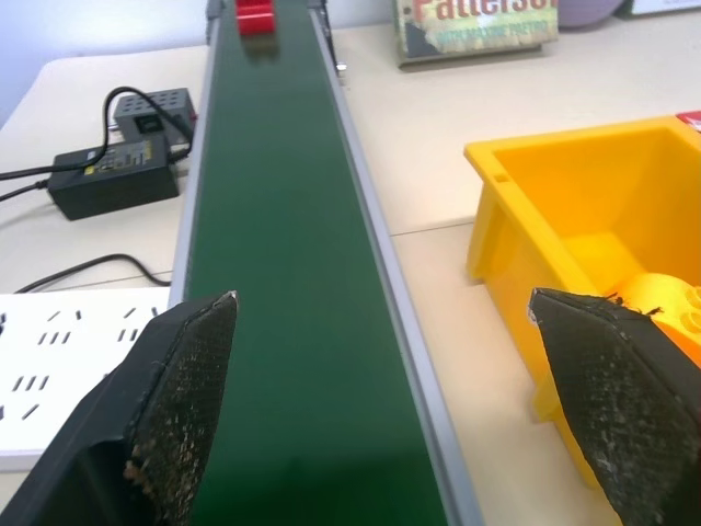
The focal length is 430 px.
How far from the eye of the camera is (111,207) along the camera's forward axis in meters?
0.331

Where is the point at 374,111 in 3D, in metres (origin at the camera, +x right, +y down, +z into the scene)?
(0.023, -0.147, 0.413)

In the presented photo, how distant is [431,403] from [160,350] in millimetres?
96

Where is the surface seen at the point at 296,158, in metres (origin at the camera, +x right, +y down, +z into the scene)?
(-0.030, -0.060, 0.241)

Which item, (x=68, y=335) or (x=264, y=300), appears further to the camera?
(x=68, y=335)

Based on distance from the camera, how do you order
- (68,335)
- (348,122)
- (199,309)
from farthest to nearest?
(348,122)
(68,335)
(199,309)

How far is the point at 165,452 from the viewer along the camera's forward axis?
0.210 ft

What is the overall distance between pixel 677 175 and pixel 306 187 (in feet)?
0.635

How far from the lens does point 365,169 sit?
0.758 feet

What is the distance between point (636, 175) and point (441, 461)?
8.26 inches

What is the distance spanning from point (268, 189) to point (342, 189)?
38mm

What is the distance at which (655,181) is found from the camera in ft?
0.773

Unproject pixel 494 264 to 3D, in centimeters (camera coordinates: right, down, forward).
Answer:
(7.8, 0.0, 23.4)

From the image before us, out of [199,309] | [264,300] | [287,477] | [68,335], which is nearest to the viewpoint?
[199,309]

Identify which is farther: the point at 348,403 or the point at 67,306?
the point at 67,306

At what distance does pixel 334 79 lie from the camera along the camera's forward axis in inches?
12.19

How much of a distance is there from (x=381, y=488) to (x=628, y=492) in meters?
0.069

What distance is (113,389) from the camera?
6.2 cm

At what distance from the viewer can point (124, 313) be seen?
0.755 ft

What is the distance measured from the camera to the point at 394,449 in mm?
130

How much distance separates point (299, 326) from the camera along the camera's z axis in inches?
6.41

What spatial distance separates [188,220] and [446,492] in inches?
6.38
